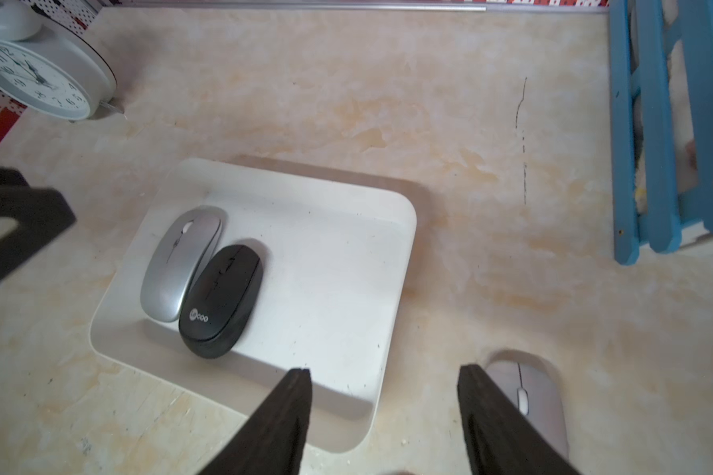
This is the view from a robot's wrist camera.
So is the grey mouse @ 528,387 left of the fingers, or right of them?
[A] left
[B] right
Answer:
B
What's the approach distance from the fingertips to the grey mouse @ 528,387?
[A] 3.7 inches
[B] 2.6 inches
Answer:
B
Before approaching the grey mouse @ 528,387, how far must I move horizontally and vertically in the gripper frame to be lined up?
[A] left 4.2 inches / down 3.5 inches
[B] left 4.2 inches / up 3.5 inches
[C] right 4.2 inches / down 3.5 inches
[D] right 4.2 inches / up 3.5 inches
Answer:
C
